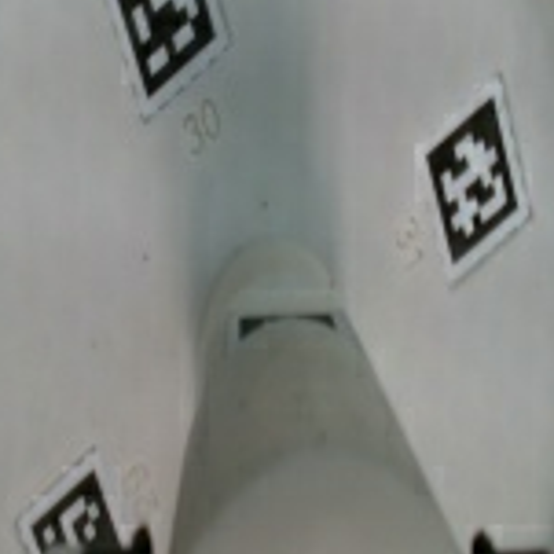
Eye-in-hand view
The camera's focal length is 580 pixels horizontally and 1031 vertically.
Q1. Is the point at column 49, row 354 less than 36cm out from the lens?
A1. Yes

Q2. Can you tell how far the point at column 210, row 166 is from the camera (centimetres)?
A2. 15.8cm or so.

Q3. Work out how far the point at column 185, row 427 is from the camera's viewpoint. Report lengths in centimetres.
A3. Around 16.6cm.

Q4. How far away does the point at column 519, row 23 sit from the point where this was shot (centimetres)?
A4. 16.0cm, roughly.

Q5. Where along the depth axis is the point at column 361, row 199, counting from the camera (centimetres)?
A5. Roughly 16.3cm.

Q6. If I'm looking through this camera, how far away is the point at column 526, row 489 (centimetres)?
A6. Estimated at 17.8cm.

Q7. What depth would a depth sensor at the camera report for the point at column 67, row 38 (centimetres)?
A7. It's 15.0cm away.

